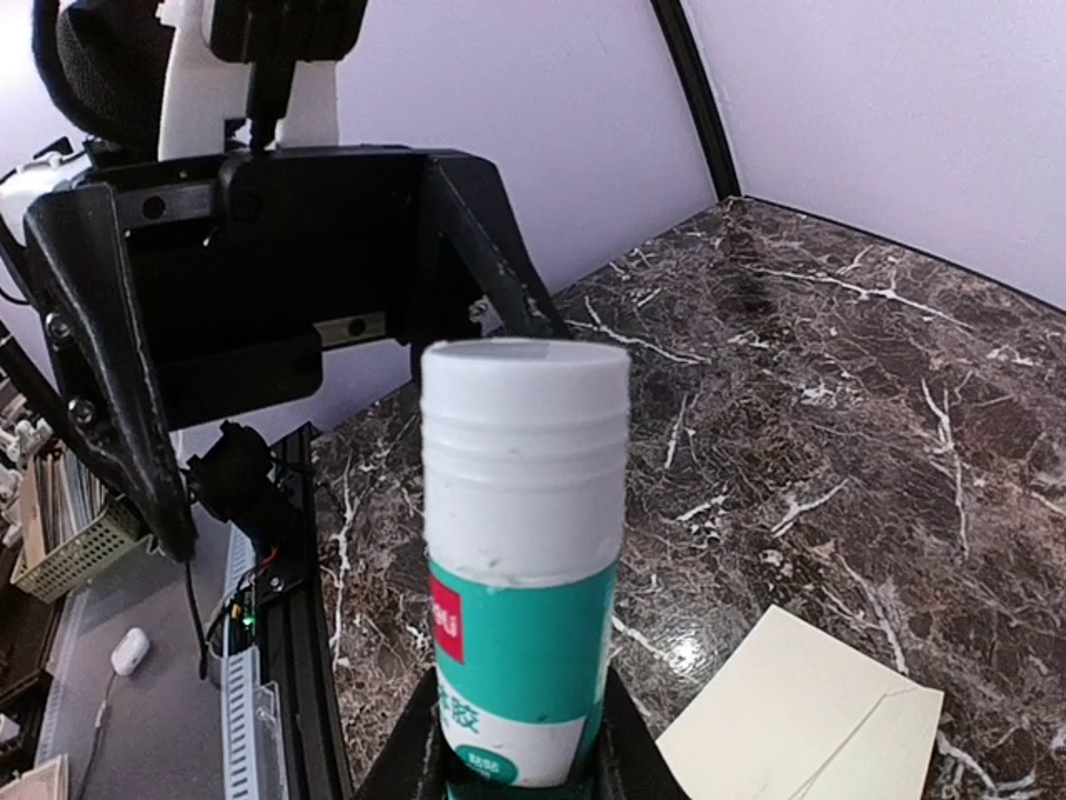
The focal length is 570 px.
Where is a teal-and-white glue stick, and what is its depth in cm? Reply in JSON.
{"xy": [523, 415], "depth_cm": 5.5}
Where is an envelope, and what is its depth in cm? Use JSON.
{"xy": [801, 717], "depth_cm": 25.4}
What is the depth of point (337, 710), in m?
0.384
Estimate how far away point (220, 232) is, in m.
0.124
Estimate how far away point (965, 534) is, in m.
0.282
